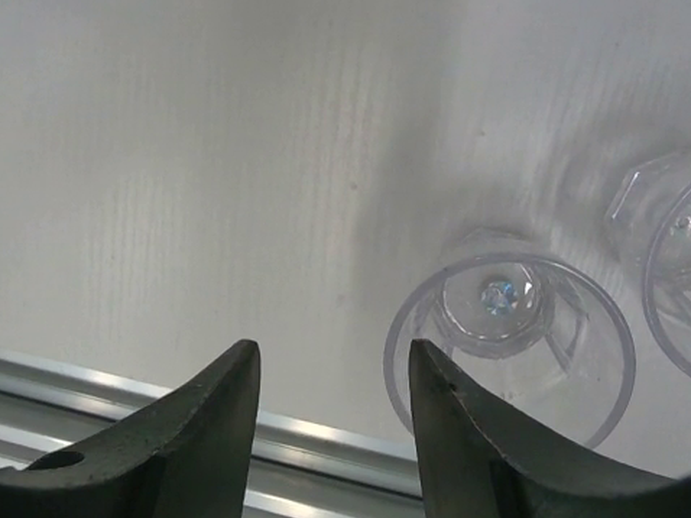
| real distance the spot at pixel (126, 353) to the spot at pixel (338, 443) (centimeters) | 10.1 |
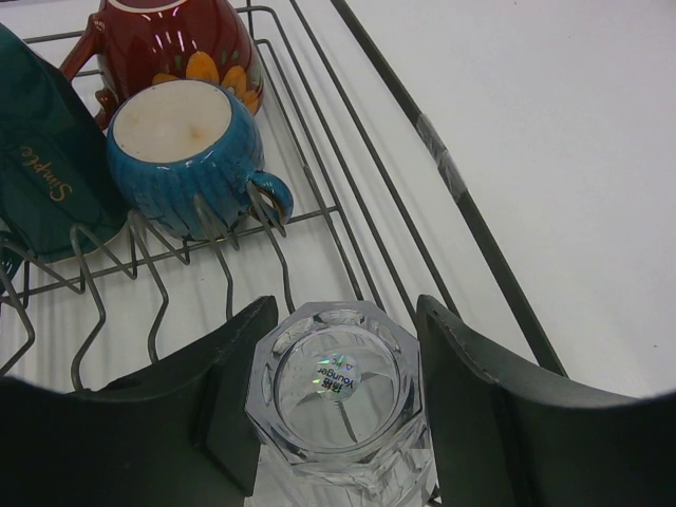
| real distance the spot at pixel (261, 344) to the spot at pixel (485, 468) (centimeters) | 6.7 |
